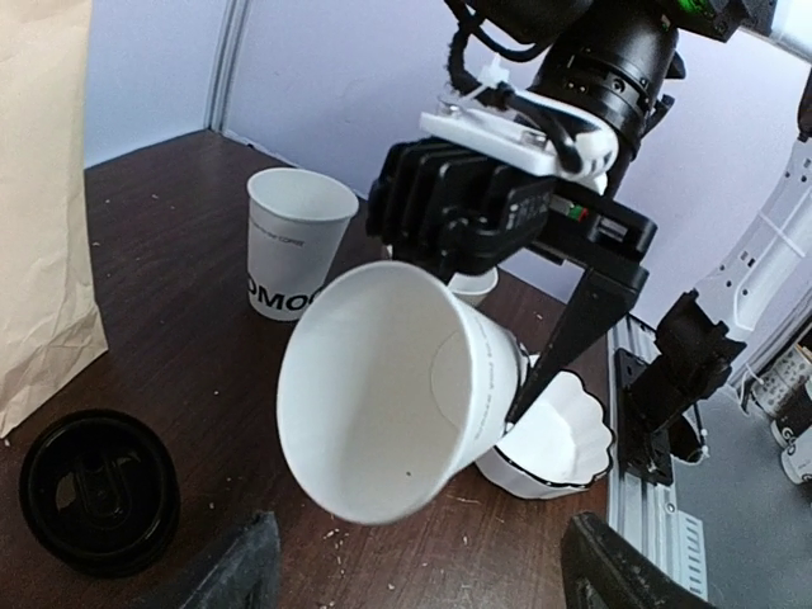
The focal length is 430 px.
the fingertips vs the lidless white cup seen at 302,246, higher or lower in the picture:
Lower.
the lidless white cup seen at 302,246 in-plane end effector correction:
Left 3.5 in, then up 0.3 in.
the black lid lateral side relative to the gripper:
Left.
